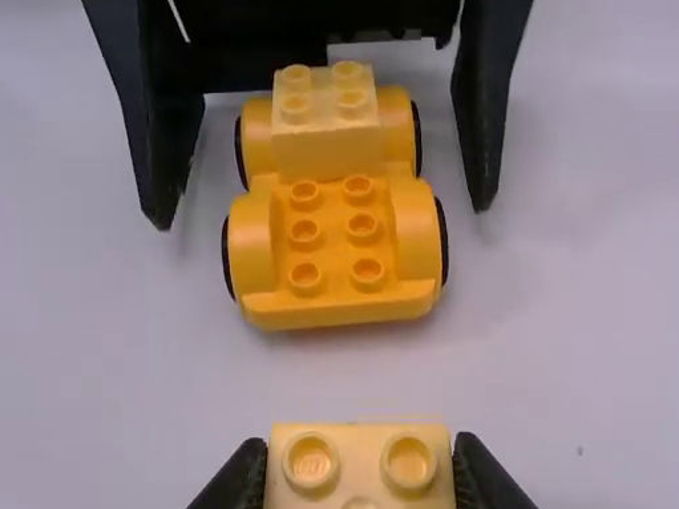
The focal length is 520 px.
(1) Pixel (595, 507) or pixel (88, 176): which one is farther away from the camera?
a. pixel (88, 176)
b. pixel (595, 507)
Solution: a
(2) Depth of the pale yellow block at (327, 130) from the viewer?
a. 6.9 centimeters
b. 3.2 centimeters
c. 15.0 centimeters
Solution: c
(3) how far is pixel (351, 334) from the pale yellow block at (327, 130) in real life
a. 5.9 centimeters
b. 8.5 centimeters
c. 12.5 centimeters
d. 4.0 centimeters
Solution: a
